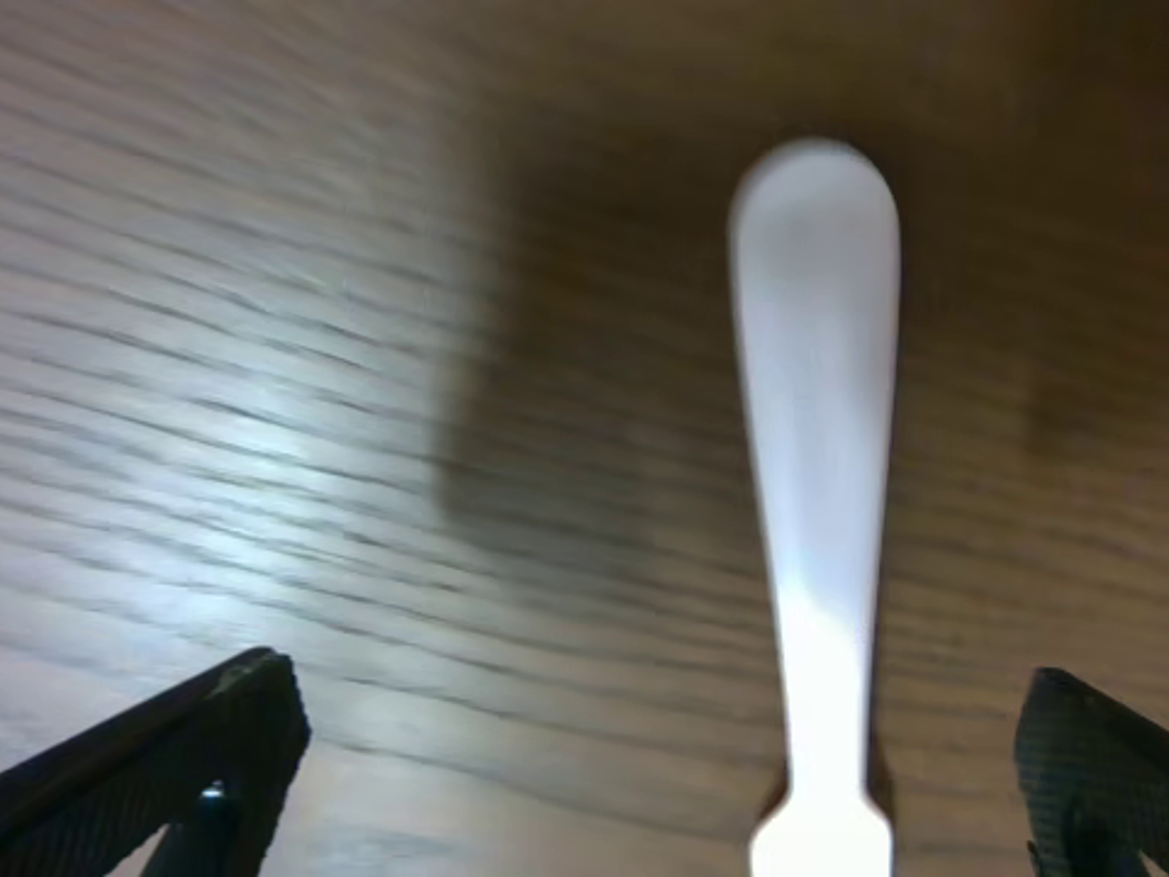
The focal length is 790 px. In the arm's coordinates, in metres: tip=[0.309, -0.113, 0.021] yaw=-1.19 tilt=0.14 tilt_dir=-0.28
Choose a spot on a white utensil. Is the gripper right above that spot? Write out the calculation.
White utensil: at (814, 218)
Spot straight below the gripper: (629, 586)
Gap right in the image ≈ 0.023 m
Gap up in the image ≈ 0.058 m
Image right, in the arm's axes = (cos(yaw), sin(yaw)) = (cos(-1.19), sin(-1.19)) = (0.372, -0.928)
Image up, in the arm's axes = (-sin(yaw), cos(yaw)) = (0.928, 0.372)
Move = gap right * image right + gap up * image up = 0.023 * (0.372, -0.928) + 0.058 * (0.928, 0.372) = (0.062, 0.000) m
New position = tip + move = (0.309, -0.113) + (0.062, 0.000) = (0.371, -0.113) m
Distance to move = sqrt(0.062^2 + 0.000^2) = 0.062 m
Lined up (within 0.02 m)? 0.062 >= 0.02, so no
